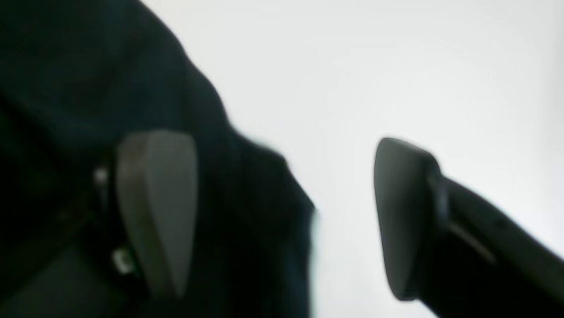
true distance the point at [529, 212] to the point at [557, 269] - 4.6 inches
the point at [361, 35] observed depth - 6.6 inches
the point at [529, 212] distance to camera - 6.3 inches
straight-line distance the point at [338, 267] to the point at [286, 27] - 4.0 inches
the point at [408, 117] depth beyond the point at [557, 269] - 4.1 inches
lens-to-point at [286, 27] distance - 6.5 inches
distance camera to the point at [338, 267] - 5.7 inches
